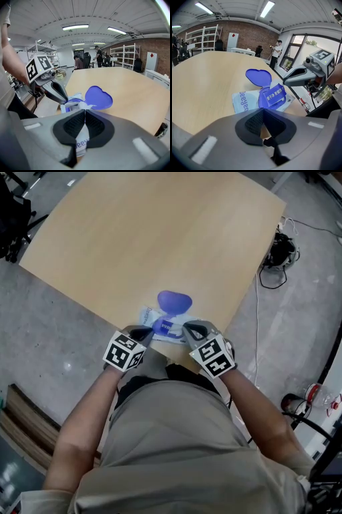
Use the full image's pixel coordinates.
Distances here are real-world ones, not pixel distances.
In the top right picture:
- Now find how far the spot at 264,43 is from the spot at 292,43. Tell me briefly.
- Around 192 cm, point to point.
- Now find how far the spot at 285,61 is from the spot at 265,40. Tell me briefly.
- Around 214 cm, point to point.
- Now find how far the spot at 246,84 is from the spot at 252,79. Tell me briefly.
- Around 6 cm, point to point.
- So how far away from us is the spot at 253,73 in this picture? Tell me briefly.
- 19 cm, roughly.
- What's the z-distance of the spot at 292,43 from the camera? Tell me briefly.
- That's 190 cm.
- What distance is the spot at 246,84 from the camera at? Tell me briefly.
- That's 23 cm.
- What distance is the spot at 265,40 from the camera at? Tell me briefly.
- Roughly 281 cm.
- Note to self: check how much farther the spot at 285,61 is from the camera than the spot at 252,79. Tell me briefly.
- The spot at 285,61 is 248 cm farther back.
